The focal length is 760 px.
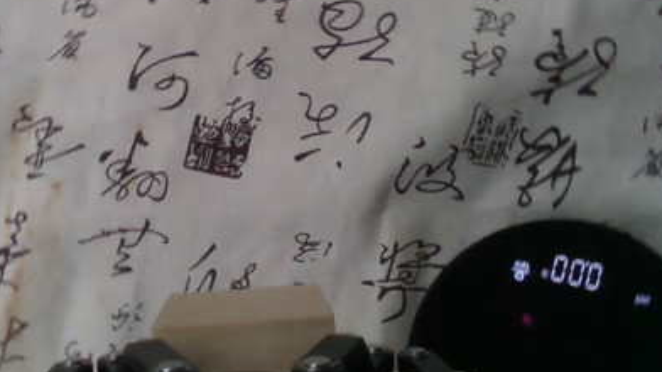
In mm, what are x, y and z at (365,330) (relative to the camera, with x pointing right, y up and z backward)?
(17, -74, -400)

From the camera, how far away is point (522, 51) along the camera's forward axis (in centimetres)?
38.4

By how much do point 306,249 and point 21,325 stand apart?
0.504 ft

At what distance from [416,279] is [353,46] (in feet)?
0.403

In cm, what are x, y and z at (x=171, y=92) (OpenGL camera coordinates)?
(-8.2, 4.8, -38.6)

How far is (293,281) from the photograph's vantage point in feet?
1.302

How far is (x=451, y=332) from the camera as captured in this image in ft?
1.257

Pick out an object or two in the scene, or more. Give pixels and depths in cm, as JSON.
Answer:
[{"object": "scale", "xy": [575, 339], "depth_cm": 38.6}]

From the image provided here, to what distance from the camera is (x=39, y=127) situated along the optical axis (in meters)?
0.385

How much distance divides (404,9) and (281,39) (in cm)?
6.4

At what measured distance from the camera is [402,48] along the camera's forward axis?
38.6 cm

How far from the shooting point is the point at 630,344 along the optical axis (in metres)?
0.388

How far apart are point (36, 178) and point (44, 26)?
0.260ft

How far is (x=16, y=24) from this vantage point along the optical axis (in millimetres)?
380

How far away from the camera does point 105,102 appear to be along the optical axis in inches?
15.16
